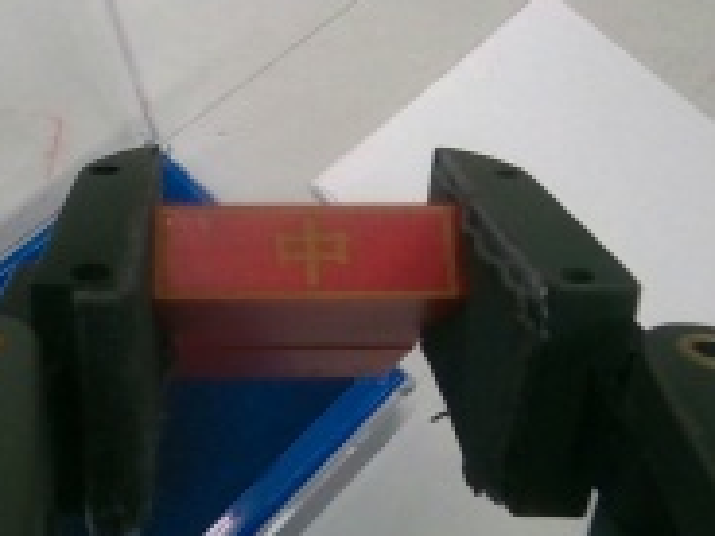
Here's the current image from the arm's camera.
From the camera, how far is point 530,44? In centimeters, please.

26.5 cm or so.

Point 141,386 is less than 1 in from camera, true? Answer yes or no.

no

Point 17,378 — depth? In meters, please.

About 0.069 m.

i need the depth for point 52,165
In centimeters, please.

The depth is 21.3 cm.

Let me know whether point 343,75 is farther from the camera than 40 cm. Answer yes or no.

no

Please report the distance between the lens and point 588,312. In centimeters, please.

8.4 cm or so.

